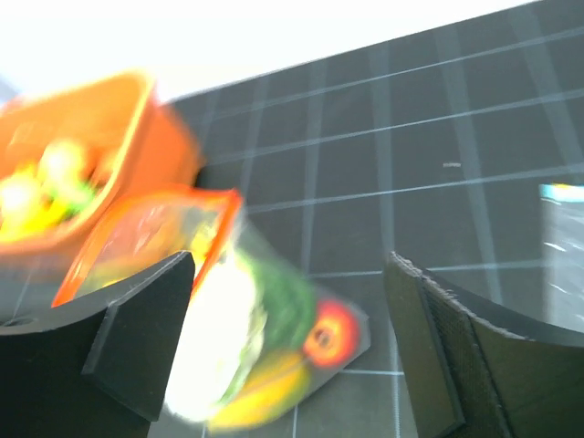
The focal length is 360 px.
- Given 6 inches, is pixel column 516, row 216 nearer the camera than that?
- no
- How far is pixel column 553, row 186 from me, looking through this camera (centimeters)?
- Looks like 38.8 centimeters.
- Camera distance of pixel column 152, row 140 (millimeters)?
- That's 474 millimeters.
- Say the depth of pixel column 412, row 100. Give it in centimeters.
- About 51.0 centimeters.
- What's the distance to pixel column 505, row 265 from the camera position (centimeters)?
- About 36.9 centimeters.
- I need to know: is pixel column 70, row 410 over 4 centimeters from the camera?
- yes
